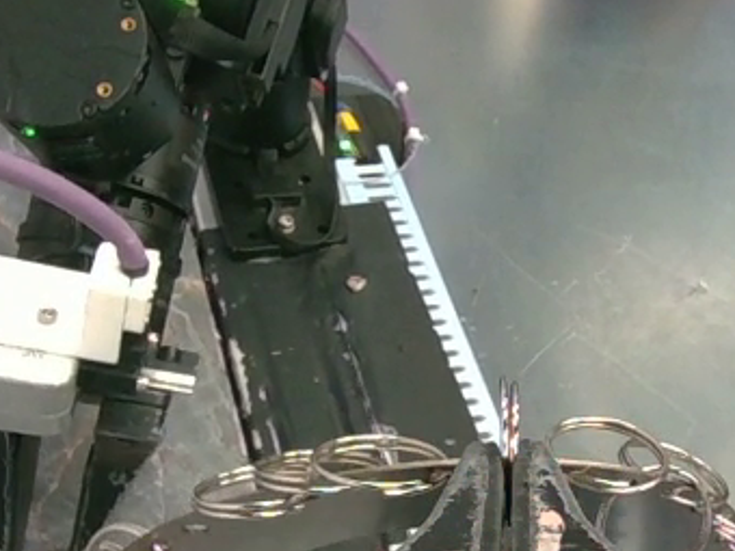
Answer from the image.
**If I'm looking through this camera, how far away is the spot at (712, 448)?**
502mm

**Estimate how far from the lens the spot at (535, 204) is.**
609mm

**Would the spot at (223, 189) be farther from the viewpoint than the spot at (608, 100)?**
no

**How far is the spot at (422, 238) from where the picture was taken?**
574mm

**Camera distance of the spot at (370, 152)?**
616mm

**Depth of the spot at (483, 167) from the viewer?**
624mm

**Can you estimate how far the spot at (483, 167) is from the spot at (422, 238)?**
83mm

